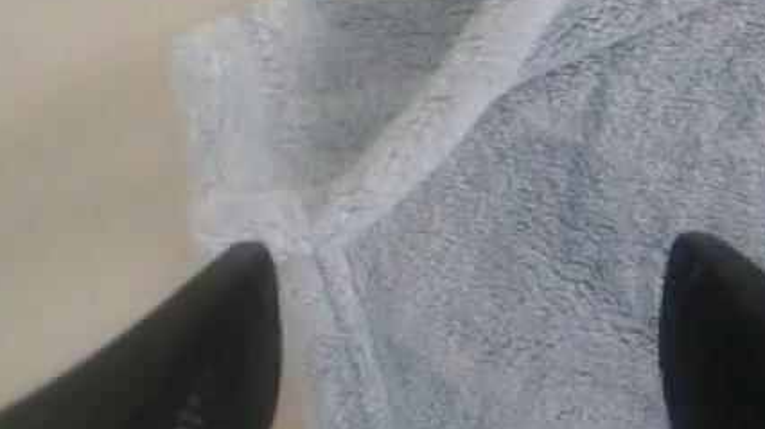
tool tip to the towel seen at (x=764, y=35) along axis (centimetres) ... 11
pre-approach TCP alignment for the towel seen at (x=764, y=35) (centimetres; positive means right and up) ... [7, 1]
